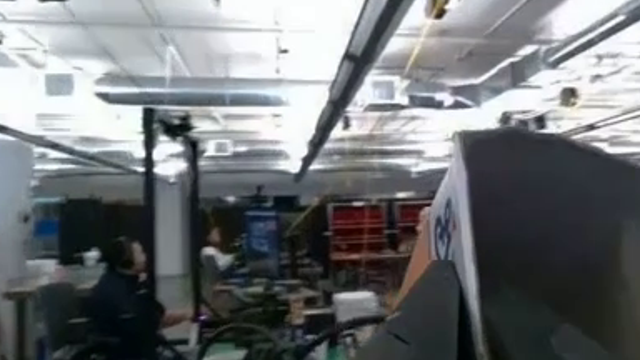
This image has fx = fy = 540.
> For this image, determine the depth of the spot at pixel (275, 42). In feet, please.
16.5 ft
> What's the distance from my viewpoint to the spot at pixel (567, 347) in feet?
0.2 ft
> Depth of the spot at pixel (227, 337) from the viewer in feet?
7.8 ft
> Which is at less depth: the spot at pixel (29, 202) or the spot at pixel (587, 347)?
The spot at pixel (587, 347)
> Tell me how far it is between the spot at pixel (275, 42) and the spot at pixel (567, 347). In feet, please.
16.8 ft
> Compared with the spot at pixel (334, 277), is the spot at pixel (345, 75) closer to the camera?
Yes
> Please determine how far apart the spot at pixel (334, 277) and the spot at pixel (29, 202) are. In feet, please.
9.5 ft
